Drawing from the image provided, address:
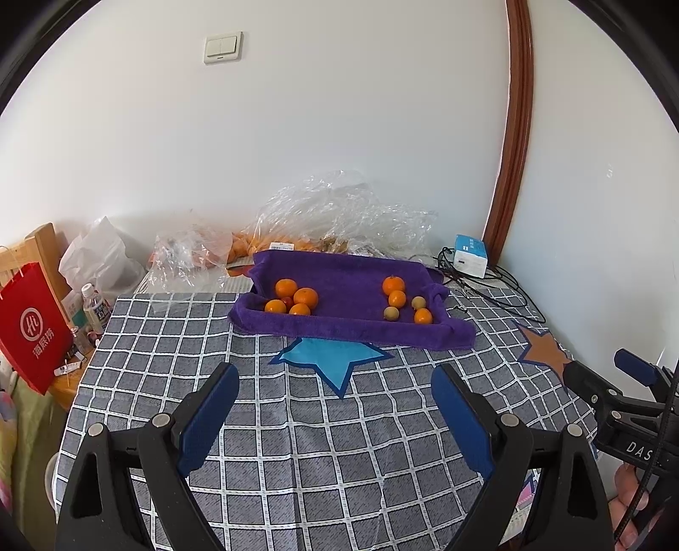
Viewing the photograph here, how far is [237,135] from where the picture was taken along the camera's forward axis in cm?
48.9

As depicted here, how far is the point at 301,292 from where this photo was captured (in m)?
0.422

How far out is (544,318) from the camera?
50.5cm

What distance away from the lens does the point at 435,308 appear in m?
0.434

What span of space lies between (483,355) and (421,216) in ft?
1.101

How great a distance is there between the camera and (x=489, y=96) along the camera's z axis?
18.80 inches

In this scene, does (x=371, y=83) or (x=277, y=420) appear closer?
(x=277, y=420)

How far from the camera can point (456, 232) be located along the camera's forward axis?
711 millimetres

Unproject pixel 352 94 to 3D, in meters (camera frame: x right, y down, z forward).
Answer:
(0.039, -0.462, 0.473)

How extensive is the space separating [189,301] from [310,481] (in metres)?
0.350

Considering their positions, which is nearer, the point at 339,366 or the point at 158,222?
the point at 339,366

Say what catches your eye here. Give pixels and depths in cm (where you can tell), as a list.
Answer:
- small red fruit (287, 302): 41.8 cm
- purple towel (352, 329): 37.6 cm
- bottle (96, 307)
- red paper bag (30, 326)

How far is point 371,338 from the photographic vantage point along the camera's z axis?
0.383 meters

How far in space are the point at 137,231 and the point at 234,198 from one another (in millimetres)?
313

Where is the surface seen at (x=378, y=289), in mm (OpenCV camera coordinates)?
(84, -10, 498)

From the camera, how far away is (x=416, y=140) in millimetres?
552

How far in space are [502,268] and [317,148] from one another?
64.6 centimetres

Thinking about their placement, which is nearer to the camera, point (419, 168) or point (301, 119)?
point (301, 119)
